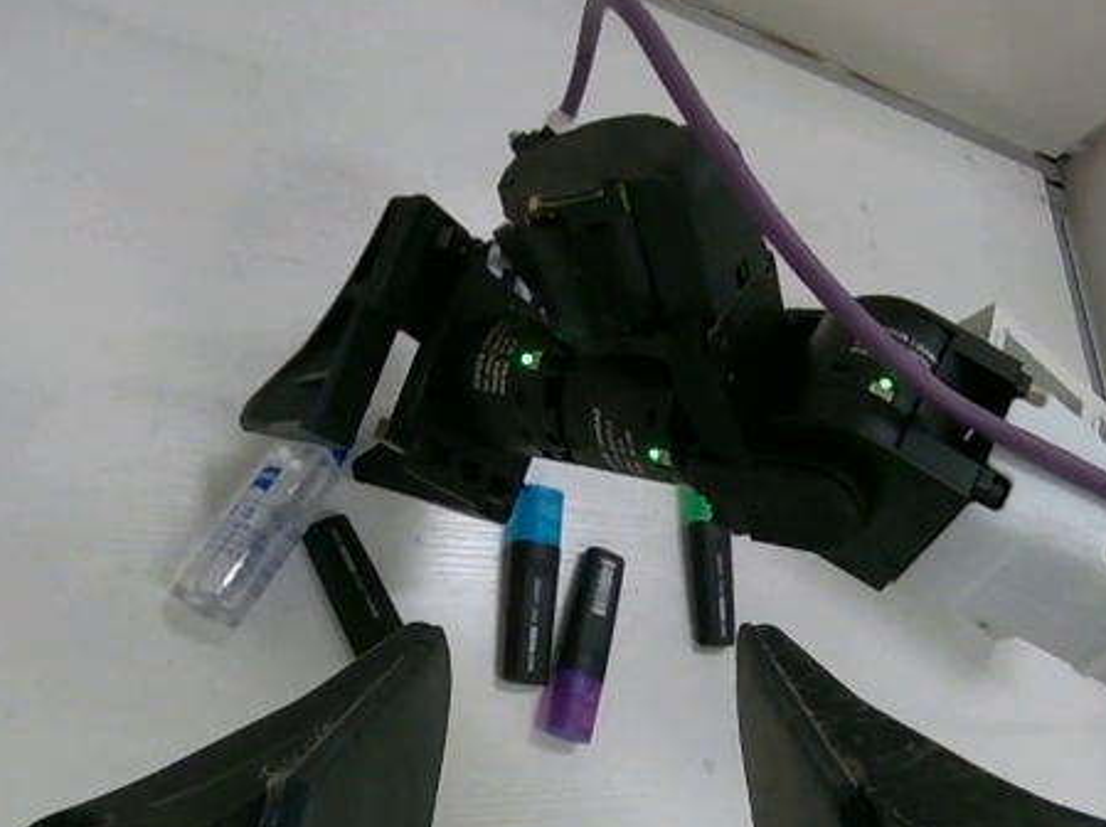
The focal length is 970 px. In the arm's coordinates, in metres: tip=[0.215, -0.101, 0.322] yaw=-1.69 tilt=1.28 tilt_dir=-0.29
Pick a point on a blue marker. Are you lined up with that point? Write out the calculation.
Blue marker: pixel (530, 577)
Where the gripper would land, going straight down: (235, 794)
Gap right in the image ≈ 0.126 m
Gap up in the image ≈ 0.113 m
Image right, in the arm's axes = (cos(yaw), sin(yaw)) = (cos(-1.69), sin(-1.69)) = (-0.119, -0.993)
Image up, in the arm's axes = (-sin(yaw), cos(yaw)) = (0.993, -0.119)
Move = gap right * image right + gap up * image up = 0.126 * (-0.119, -0.993) + 0.113 * (0.993, -0.119) = (0.097, -0.139) m
Target = tip + move = (0.215, -0.101) + (0.097, -0.139) = (0.312, -0.240) m
Distance to move = sqrt(0.097^2 + (-0.139)^2) = 0.169 m
Lined up (within 0.02 m)? 0.169 >= 0.02, so no
